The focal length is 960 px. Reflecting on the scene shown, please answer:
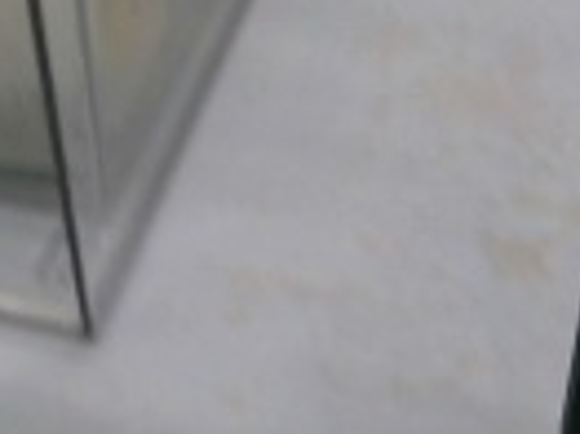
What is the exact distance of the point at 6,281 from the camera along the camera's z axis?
171 mm

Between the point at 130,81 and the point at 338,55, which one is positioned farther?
the point at 338,55

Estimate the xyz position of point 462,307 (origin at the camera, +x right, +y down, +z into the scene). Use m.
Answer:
(0.030, 0.016, 0.173)

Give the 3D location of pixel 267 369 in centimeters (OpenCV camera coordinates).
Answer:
(-0.4, 2.6, 16.2)

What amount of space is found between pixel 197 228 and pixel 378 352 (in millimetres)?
43

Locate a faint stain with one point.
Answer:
(524, 117)

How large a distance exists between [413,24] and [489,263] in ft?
0.24

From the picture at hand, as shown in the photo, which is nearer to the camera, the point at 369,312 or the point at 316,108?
the point at 369,312

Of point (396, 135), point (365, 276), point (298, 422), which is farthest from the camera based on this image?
point (396, 135)

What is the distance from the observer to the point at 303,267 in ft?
0.58

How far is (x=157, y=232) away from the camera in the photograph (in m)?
0.18

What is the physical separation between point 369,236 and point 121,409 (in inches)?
2.30

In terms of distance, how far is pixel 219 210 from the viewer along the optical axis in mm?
187

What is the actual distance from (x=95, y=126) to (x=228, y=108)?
61mm

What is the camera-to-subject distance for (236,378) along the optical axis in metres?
0.16

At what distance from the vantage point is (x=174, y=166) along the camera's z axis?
0.20 meters

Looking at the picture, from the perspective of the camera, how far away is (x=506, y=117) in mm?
210

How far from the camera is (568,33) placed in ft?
0.76
